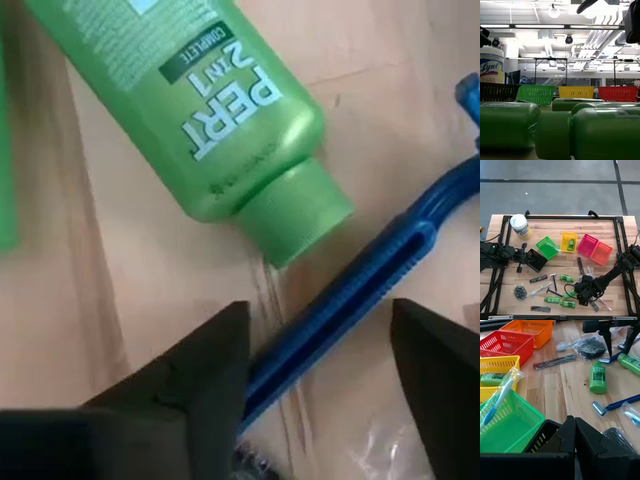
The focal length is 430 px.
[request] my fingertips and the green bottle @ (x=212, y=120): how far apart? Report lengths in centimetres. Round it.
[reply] 6 cm
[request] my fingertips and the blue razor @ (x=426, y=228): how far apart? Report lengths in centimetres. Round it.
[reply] 3 cm
